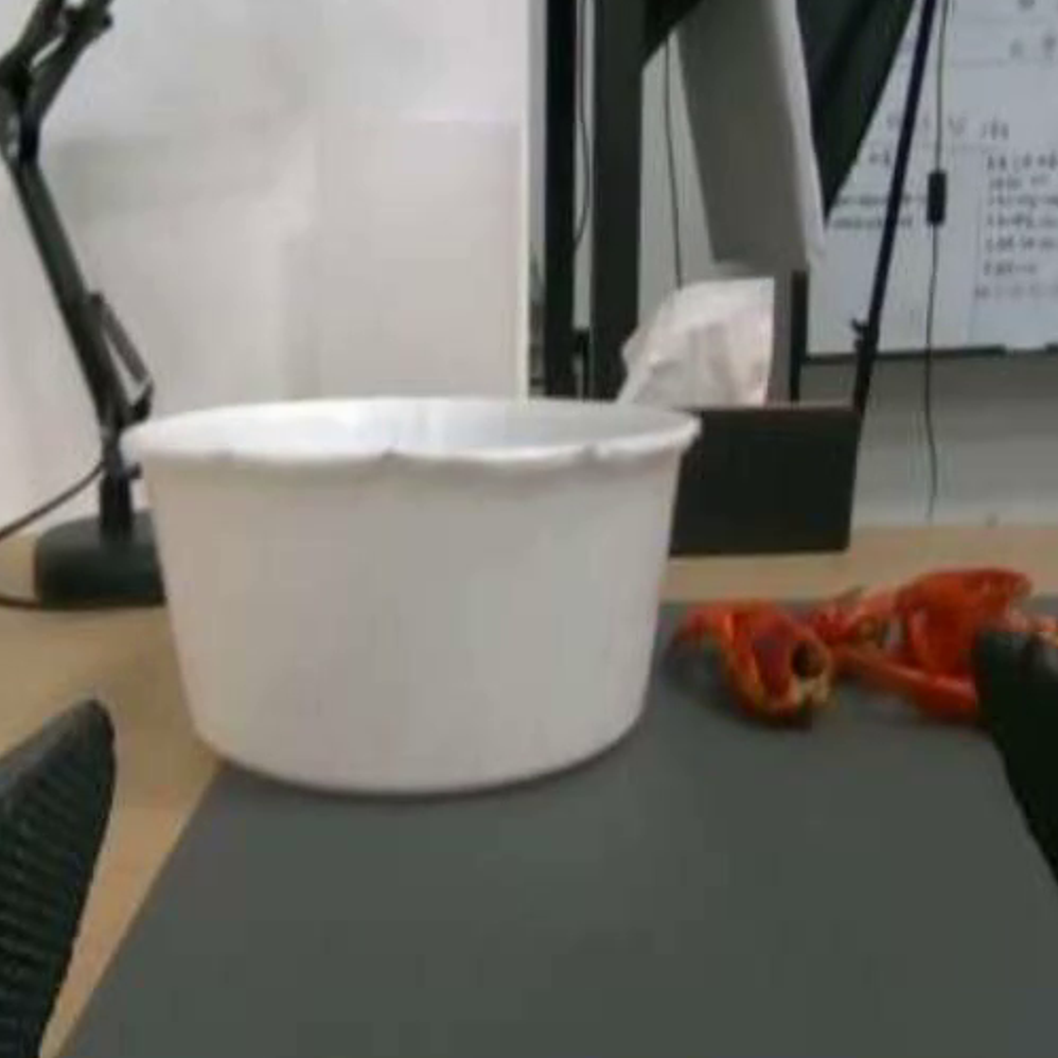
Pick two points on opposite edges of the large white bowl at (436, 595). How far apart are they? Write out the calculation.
Actual size ≈ 17.1 cm
Endpoints: (168, 595), (658, 595)
Size in the image = 658 - 168 = 490 px
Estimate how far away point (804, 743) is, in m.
0.376
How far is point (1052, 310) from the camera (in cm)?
247.5
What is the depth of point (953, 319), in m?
2.489
